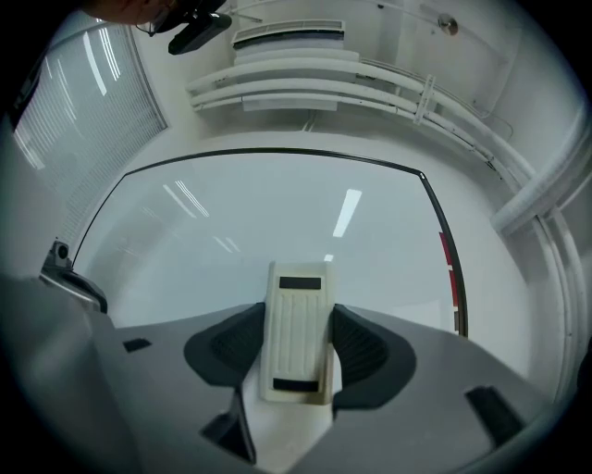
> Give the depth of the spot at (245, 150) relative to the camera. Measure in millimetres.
301
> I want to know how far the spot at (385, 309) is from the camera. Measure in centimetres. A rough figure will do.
13
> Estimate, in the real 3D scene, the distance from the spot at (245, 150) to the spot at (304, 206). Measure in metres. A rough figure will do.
0.24
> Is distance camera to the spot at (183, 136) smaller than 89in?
Yep
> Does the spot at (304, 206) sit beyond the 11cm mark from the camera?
Yep
